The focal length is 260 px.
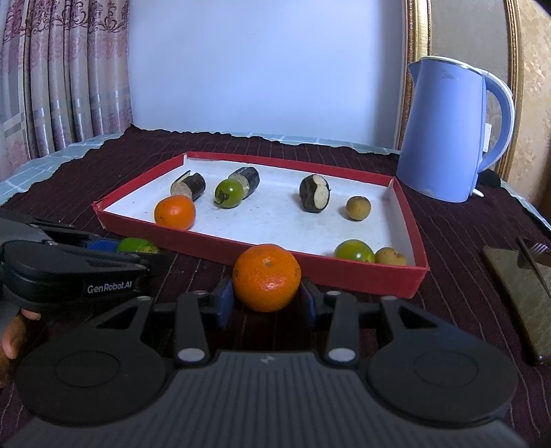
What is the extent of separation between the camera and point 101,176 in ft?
1.31

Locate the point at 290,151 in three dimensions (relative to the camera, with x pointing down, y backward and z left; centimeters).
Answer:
(-14.0, -51.1, -4.8)

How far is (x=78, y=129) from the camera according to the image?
2.764 ft

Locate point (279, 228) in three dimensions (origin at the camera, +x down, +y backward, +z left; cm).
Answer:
(0.9, -26.0, -1.2)

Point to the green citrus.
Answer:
(138, 245)

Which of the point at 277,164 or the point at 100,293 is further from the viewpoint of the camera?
the point at 277,164

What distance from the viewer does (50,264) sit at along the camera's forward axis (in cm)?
8.4

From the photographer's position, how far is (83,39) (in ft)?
2.17

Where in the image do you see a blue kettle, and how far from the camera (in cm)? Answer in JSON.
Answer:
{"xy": [444, 131], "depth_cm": 30.9}

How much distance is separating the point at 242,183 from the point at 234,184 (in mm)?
20

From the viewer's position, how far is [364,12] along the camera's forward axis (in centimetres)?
57.8

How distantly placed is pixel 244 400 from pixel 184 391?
1.3 cm

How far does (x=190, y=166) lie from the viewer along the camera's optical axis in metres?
0.38

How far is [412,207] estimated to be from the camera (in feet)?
1.03

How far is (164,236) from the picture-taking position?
0.688 ft

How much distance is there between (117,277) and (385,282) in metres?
0.17

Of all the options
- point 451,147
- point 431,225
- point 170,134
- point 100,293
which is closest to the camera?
point 100,293

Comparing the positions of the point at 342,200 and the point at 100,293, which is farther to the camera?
the point at 342,200

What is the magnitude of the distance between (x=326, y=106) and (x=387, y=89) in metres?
0.22
